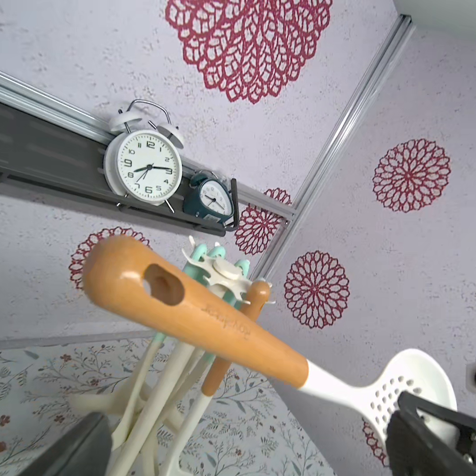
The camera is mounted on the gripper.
In the wrist view, the vertical jog that puts the tool tip in line with the white alarm clock at (142, 163) is 0.8 cm up.
The arm's lateral step to align the jaws with the white alarm clock at (142, 163) is 16.8 cm to the left.
Only counting the approach direction, the white alarm clock at (142, 163) is forward of the fingertip plane by 39.2 cm.
